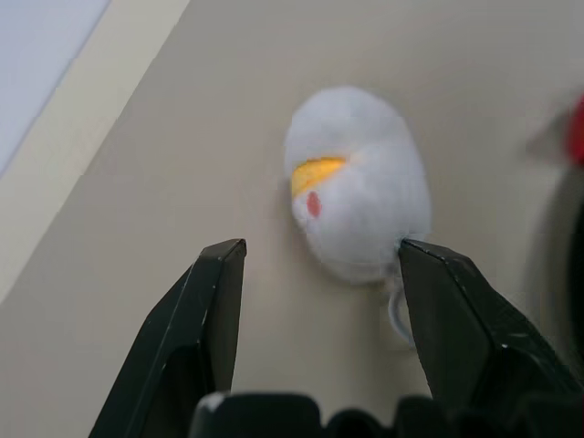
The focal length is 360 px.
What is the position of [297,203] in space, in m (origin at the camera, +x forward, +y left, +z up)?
(0.117, -0.001, 0.005)

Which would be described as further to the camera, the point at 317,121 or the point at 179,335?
the point at 317,121

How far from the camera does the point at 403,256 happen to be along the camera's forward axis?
0.09m

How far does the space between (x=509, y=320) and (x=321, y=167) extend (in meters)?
0.07

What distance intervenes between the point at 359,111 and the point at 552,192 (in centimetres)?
6.7

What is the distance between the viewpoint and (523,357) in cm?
5.9

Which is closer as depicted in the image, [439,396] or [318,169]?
[439,396]

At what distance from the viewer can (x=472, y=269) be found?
0.08 meters

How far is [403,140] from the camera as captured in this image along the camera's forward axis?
121 millimetres

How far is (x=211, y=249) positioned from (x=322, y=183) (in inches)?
1.55

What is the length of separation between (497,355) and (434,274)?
2.3cm

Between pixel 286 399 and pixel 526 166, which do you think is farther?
pixel 526 166

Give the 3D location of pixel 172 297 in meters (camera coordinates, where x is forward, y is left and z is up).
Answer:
(0.070, 0.024, -0.015)

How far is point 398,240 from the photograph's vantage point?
3.98 inches

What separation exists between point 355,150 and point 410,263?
0.04 metres

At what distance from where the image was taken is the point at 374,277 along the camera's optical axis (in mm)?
112

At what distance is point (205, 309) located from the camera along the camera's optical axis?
6.6cm

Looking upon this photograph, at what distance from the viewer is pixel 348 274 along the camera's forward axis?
112 mm

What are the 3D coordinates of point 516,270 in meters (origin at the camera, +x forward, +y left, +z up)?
(0.109, -0.068, -0.015)

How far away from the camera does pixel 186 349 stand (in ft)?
0.20
